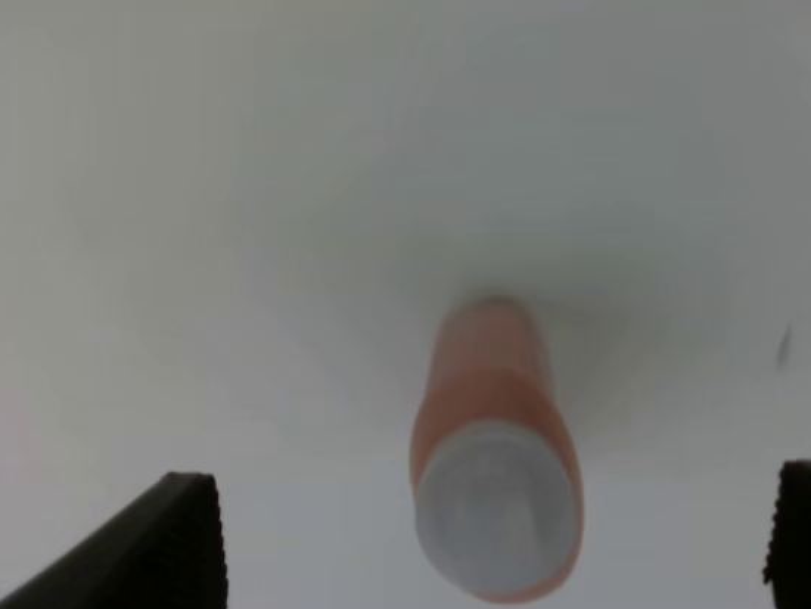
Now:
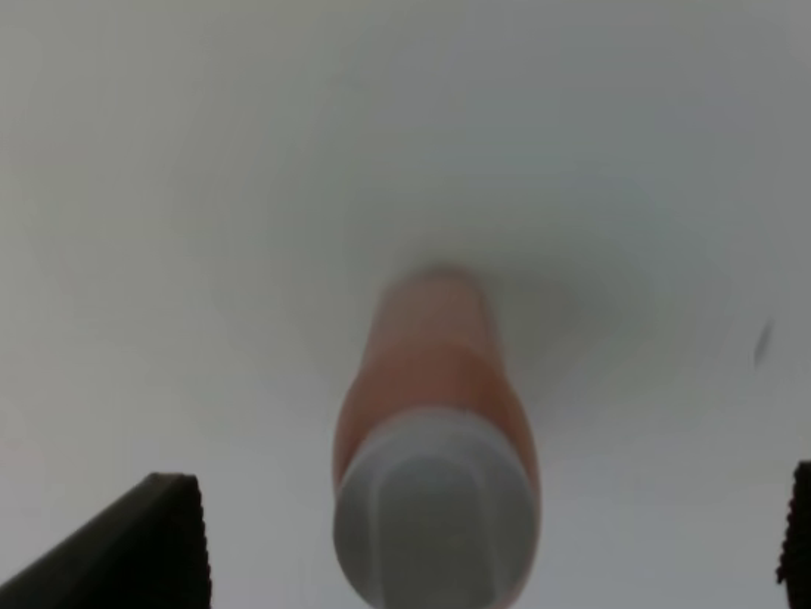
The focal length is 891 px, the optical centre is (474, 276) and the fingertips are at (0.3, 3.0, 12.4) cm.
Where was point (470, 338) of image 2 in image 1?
[516, 360]
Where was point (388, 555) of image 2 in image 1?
[459, 541]
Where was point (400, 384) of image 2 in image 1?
[461, 403]
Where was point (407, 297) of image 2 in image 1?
[464, 321]
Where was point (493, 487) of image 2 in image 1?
[539, 485]
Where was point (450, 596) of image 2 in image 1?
[510, 573]
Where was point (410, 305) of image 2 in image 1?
[467, 329]
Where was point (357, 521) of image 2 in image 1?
[434, 515]
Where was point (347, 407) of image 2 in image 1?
[418, 424]
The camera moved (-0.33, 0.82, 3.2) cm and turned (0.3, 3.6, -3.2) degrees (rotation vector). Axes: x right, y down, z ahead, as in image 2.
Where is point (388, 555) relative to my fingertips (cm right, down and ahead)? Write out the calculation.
Match in image 1: (459, 541)
Lens distortion: small
With the camera's turn undone = (459, 541) rotated by (-0.3, -3.6, 3.2) degrees = (388, 544)
Shift in y = 544 - 555 = -11 px
Pixels from centre = 544 - 276 = 268 px
Depth = (focal length · move down - pixels from centre · move ahead) / shift = (891 · 0.82 - 268 · 3.2) / (-11) = (730.62 - 857.6) / (-11) = -126.98 / (-11) = 11.5 cm
Right of the camera = (x - centre x) · depth / focal length = (388 - 474) · 11.5 / 891 = -1.1 cm
Down from the camera = (y - centre y) · depth / focal length = (555 - 276) · 11.5 / 891 = 3.6 cm
From the fingertips = (right, down, depth) - fingertips = (-1.1, 3.6, 11.5) - (0.3, 3.0, 12.4) = (-1.4, 0.6, -0.9) cm
Would closing now pinch that exact spot? yes
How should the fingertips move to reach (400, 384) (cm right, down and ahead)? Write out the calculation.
Match in image 1: (461, 403)
Lens distortion: small
With the camera's turn undone = (461, 403) rotated by (-0.3, -3.6, 3.2) degrees = (398, 406)
Shift in y = 406 - 384 = 22 px
Pixels from centre = 406 - 276 = 130 px
Depth = (focal length · move down - pixels from centre · move ahead) / shift = (891 · 0.82 - 130 · 3.2) / 22 = (730.62 - 416) / 22 = 314.62 / 22 = 14.3 cm
Right of the camera = (x - centre x) · depth / focal length = (400 - 474) · 14.3 / 891 = -1.2 cm
Down from the camera = (y - centre y) · depth / focal length = (384 - 276) · 14.3 / 891 = 1.7 cm
From the fingertips = (right, down, depth) - fingertips = (-1.2, 1.7, 14.3) - (0.3, 3.0, 12.4) = (-1.5, -1.3, 1.9) cm
Would closing now pinch that exact spot? no
